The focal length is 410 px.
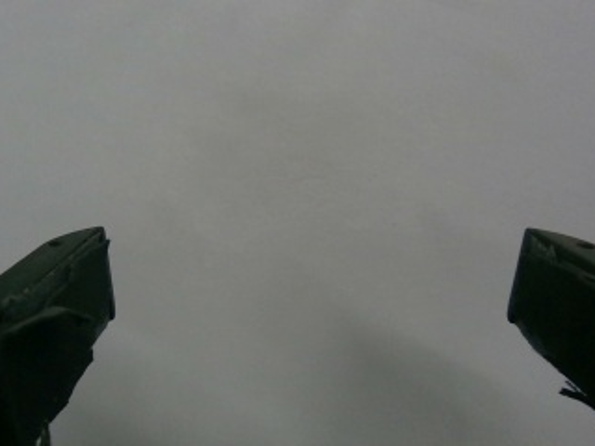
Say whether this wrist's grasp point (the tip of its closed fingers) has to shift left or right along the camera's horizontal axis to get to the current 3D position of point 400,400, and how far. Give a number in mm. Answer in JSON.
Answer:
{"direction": "right", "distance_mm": 32}

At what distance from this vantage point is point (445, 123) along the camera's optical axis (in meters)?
0.181

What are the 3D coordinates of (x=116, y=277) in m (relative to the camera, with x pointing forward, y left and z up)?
(0.146, 0.067, -0.020)

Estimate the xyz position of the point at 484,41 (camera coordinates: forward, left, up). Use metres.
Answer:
(0.203, -0.091, 0.089)

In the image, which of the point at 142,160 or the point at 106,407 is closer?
the point at 106,407

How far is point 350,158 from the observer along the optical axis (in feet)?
0.562

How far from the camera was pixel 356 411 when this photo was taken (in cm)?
13.1

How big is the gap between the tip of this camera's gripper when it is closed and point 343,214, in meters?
0.051

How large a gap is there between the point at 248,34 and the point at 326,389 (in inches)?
6.59

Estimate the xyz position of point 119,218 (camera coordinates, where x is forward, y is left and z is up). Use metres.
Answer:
(0.156, 0.071, 0.002)

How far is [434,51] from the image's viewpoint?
0.199m

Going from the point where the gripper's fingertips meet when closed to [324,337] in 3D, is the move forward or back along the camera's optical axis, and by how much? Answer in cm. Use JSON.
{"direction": "forward", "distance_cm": 2.7}

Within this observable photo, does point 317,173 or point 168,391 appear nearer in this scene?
point 168,391

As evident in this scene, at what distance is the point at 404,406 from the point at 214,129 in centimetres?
13.0

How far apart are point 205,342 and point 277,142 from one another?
0.087 metres

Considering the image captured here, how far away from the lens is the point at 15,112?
6.94 inches

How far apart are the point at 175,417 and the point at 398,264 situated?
3.67 inches

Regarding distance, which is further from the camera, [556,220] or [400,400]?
[556,220]

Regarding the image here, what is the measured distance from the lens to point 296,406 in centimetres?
13.0

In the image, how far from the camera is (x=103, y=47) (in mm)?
195

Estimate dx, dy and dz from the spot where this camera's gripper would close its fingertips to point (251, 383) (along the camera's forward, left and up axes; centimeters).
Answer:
(2.0, 1.6, -4.7)

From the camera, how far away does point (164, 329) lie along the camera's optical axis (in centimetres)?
13.9

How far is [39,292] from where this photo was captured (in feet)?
0.207

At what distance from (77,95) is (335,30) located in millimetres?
129

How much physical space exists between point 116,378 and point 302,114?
5.05 inches
